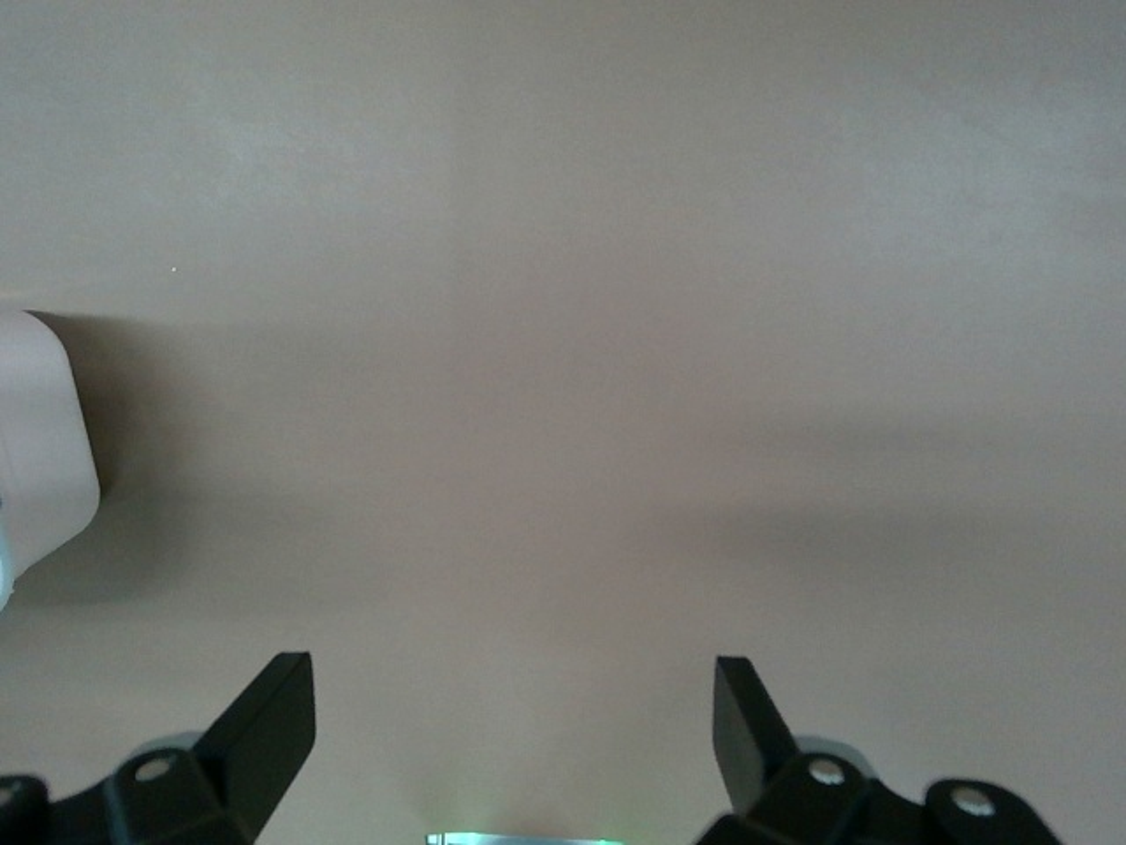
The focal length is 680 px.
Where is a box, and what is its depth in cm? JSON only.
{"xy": [41, 440], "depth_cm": 49.7}
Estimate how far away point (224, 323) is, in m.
0.547
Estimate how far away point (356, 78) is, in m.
0.501
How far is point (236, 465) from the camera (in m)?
0.577
